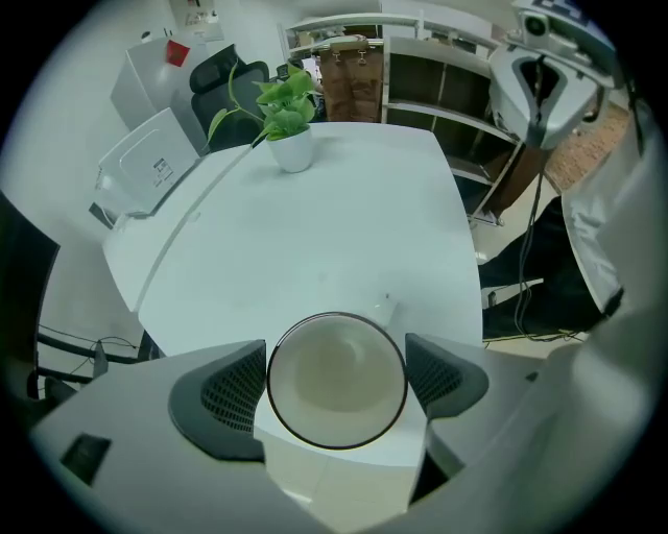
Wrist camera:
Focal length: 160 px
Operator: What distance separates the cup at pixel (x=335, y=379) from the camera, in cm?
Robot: 9.2 cm
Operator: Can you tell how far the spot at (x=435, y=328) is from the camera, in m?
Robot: 0.159 m
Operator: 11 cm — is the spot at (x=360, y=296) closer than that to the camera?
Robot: no
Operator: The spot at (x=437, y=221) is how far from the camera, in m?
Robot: 0.227 m
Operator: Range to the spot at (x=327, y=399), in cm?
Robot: 8.4 cm
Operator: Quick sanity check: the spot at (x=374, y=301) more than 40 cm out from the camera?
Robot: no
